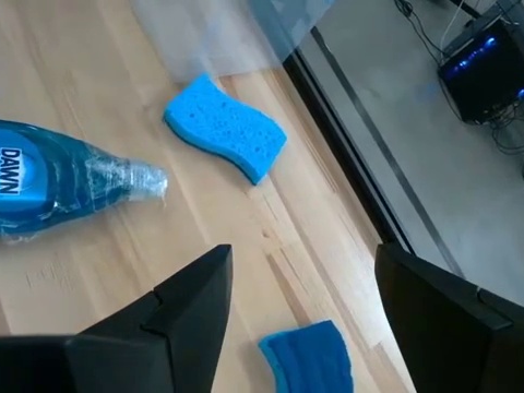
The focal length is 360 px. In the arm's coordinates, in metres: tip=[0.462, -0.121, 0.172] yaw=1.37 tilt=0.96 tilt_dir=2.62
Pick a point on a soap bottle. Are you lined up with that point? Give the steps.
Soap bottle: pixel (20, 180)
Spot straight below the gripper: (186, 341)
Offset right in the image ~ -0.118 m
Offset up in the image ~ 0.073 m
Image right, in the arm's axes = (cos(yaw), sin(yaw)) = (cos(1.37), sin(1.37)) = (0.199, 0.980)
Image up, in the arm's axes = (-sin(yaw), cos(yaw)) = (-0.980, 0.199)
Move = offset right * image right + offset up * image up = -0.118 * (0.199, 0.980) + 0.073 * (-0.980, 0.199) = (-0.095, -0.101) m
Goal = tip + move = (0.462, -0.121) + (-0.095, -0.101) = (0.367, -0.222) m
Distance to move = sqrt((-0.095)**2 + (-0.101)**2) = 0.139 m
Lined up (within 0.02 m)? 0.139 >= 0.02, so no
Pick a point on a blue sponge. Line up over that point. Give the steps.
Blue sponge: pixel (227, 126)
Spot straight below the gripper: (186, 341)
Offset right in the image ~ 0.008 m
Offset up in the image ~ 0.183 m
Image right, in the arm's axes = (cos(yaw), sin(yaw)) = (cos(1.37), sin(1.37)) = (0.199, 0.980)
Image up, in the arm's axes = (-sin(yaw), cos(yaw)) = (-0.980, 0.199)
Move = offset right * image right + offset up * image up = 0.008 * (0.199, 0.980) + 0.183 * (-0.980, 0.199) = (-0.178, 0.044) m
Goal = tip + move = (0.462, -0.121) + (-0.178, 0.044) = (0.284, -0.077) m
Distance to move = sqrt((-0.178)**2 + 0.044**2) = 0.183 m
Lined up before the move (within 0.02 m)? 0.183 >= 0.02, so no
